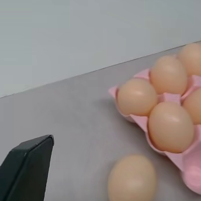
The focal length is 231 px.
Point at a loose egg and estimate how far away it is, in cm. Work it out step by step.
Position in the image: (131, 184)
Edge pixels: (107, 185), (156, 185)
Span in the image = 156 − 107 = 49 px
Physical span ≈ 3.7 cm
Depth = focal length × physical span ÷ span in the image = 231 × 3.7 ÷ 49 = 17.4 cm
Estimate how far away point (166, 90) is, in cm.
22.4
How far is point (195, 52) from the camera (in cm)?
24.0
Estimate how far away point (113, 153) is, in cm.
20.7
